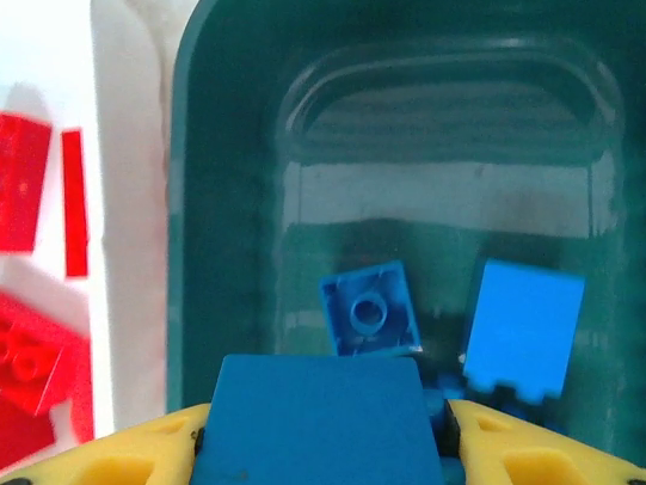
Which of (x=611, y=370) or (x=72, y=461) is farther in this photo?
(x=611, y=370)

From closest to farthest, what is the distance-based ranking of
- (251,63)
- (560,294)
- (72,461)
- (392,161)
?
1. (72,461)
2. (560,294)
3. (251,63)
4. (392,161)

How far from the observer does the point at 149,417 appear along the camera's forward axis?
0.593 feet

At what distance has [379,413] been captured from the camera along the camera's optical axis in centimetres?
8.0

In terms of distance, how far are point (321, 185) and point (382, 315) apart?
6.2cm

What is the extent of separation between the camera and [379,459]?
72mm

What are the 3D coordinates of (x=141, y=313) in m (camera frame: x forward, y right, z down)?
(0.179, -0.069, 0.027)

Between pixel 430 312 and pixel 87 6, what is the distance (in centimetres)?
16.4

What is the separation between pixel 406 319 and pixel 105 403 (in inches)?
4.18

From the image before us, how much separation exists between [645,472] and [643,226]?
0.414ft

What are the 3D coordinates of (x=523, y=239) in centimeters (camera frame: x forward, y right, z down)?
(18.4, 7.9, -0.1)

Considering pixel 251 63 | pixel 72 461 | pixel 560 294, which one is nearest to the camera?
pixel 72 461

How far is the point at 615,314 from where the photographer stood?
17.3cm

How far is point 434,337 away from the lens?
0.189m

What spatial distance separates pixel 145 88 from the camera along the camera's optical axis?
0.637ft

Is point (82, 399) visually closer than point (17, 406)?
Yes

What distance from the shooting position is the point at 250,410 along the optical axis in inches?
3.18

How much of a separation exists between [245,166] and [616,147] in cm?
14.1

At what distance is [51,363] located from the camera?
0.664 feet

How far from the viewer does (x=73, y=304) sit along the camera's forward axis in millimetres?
224

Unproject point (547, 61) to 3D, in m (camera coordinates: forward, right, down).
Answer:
(0.181, 0.087, -0.070)

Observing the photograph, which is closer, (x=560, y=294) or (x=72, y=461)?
(x=72, y=461)

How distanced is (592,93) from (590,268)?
67 millimetres
